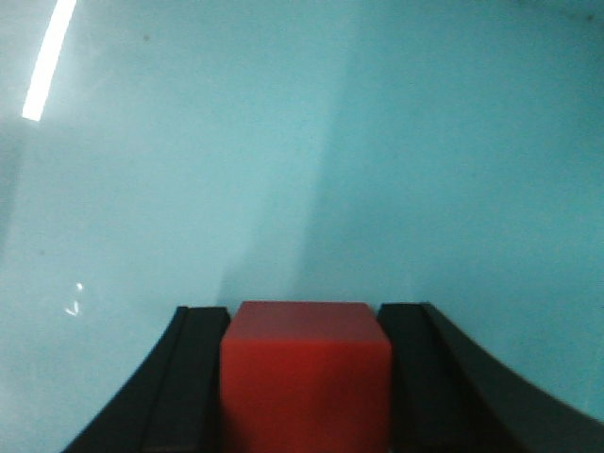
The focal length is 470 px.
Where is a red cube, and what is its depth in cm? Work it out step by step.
Location: (306, 377)
Opposite edges: (221, 377), (391, 377)
Size in the image = 391 - 221 = 170 px
Real size ≈ 3.3 cm
Distance = focal length × real size / size in the image = 470 × 3.3 / 170 = 9.1 cm
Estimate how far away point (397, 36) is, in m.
0.140
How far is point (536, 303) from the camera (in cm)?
14.2
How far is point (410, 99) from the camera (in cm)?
14.1
